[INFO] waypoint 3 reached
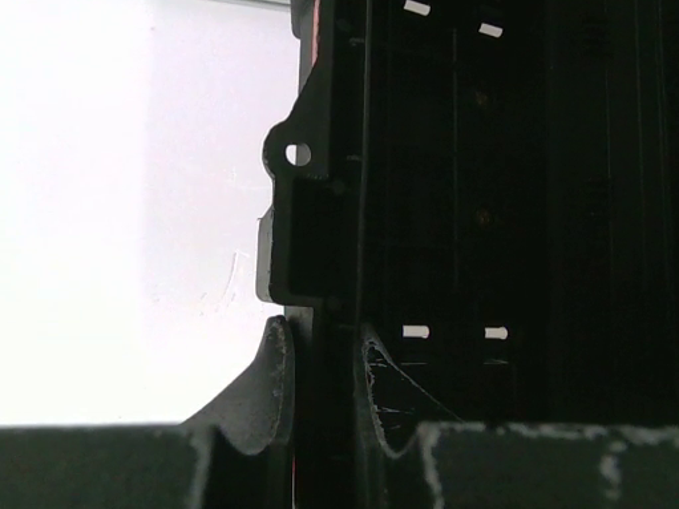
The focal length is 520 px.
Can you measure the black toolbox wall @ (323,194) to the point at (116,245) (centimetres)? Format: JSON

{"result_cm": 56.8}

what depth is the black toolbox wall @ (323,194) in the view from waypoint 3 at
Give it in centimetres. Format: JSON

{"result_cm": 12.5}

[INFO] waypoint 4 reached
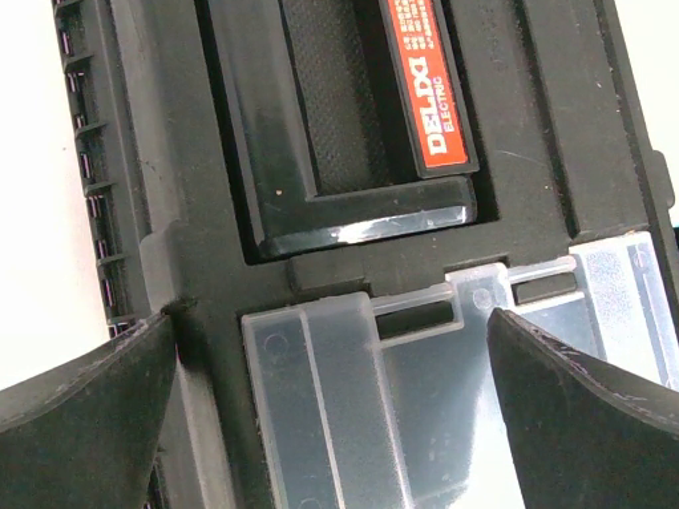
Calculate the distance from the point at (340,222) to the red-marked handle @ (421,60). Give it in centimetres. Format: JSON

{"result_cm": 6.0}

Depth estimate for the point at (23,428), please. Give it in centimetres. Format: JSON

{"result_cm": 7.3}

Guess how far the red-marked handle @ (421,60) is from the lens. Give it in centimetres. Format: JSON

{"result_cm": 16.4}

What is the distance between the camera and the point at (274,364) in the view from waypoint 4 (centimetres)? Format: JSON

{"result_cm": 13.5}

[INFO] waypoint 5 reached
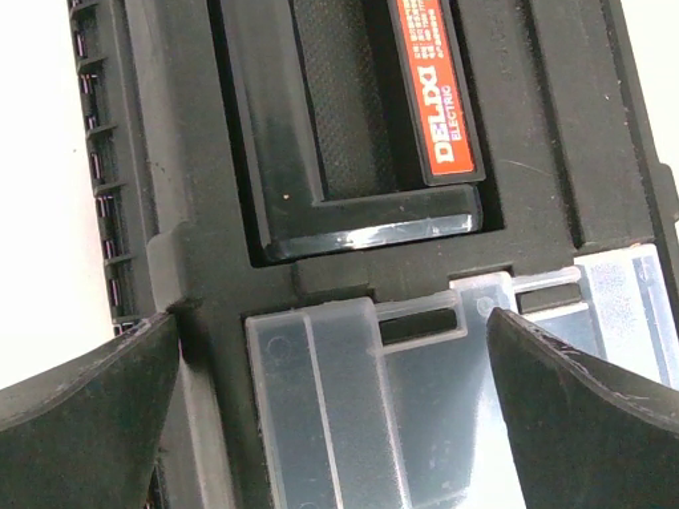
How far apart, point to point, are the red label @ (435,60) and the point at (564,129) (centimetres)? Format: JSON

{"result_cm": 4.8}

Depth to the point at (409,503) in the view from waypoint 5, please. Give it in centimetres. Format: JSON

{"result_cm": 13.8}

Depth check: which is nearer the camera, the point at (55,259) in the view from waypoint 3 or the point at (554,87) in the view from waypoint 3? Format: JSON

{"result": "point at (554,87) in the view from waypoint 3"}

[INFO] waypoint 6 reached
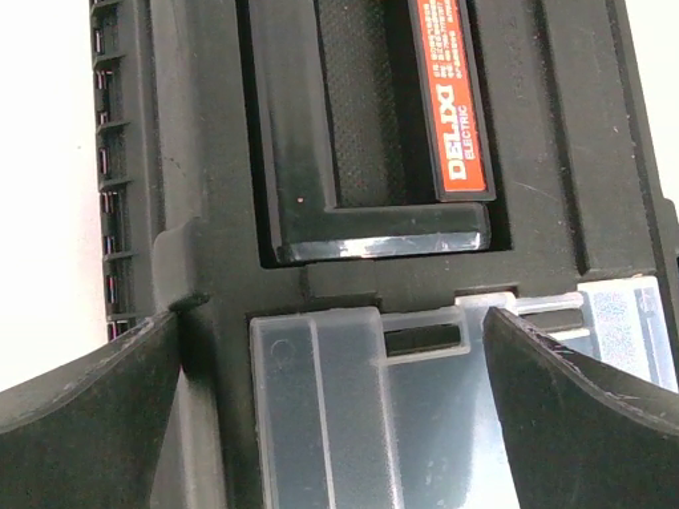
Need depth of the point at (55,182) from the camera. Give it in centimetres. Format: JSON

{"result_cm": 30.1}

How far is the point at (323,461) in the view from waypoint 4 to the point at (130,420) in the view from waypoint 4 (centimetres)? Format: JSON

{"result_cm": 5.1}

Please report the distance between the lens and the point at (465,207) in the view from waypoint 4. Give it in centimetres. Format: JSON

{"result_cm": 16.1}

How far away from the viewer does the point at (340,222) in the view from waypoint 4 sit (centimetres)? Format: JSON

{"result_cm": 14.8}

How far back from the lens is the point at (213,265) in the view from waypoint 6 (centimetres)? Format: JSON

{"result_cm": 13.2}

